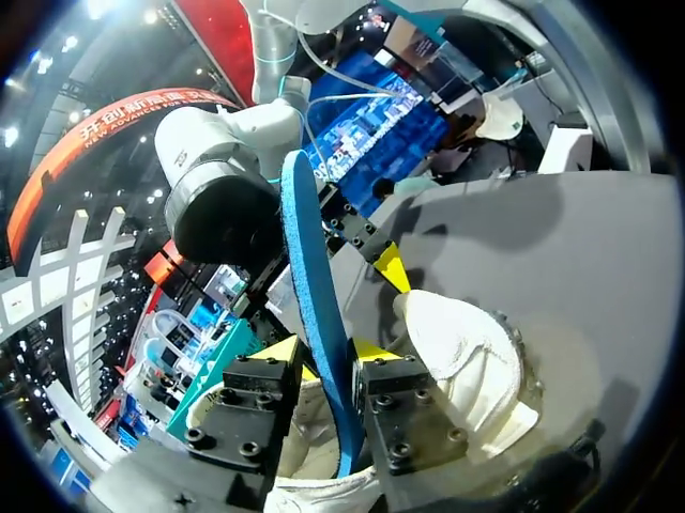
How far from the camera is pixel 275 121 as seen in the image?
0.256 metres

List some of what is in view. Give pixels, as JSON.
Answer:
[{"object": "insole", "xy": [310, 245]}]

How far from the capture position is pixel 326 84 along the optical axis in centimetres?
197.7

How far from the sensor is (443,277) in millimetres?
277

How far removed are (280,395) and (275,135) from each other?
0.951 ft

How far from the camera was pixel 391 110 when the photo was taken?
2.058 m

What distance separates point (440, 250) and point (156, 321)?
653.6 cm

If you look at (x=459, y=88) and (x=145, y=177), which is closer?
(x=459, y=88)

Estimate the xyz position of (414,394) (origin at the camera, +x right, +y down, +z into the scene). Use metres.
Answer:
(0.028, 0.049, 0.064)

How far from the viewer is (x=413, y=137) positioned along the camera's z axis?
7.270 ft

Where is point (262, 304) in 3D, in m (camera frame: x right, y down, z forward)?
(-0.060, 0.042, 0.183)

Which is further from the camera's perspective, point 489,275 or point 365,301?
point 365,301

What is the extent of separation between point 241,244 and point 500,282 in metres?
0.244

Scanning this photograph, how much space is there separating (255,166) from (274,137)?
7.7 cm

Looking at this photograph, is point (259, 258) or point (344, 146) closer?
point (259, 258)

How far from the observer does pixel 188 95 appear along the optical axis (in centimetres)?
321.9

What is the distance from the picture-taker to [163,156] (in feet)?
0.620

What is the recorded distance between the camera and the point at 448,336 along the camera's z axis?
0.280ft
